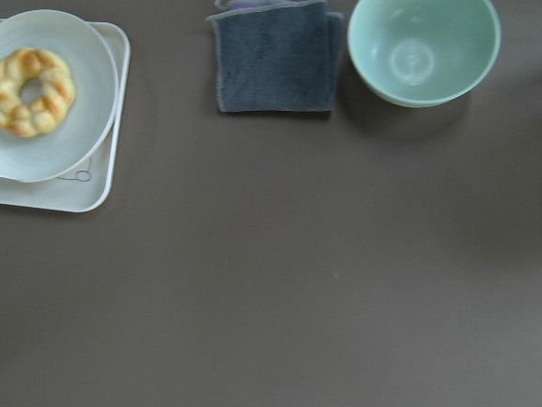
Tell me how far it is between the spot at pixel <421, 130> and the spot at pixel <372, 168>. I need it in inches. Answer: Roughly 2.4 inches
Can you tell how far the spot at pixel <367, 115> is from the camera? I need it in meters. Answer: Roughly 0.448 meters
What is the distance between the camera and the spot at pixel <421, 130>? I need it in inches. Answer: Roughly 17.2 inches
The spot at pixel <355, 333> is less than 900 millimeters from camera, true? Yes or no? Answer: Yes
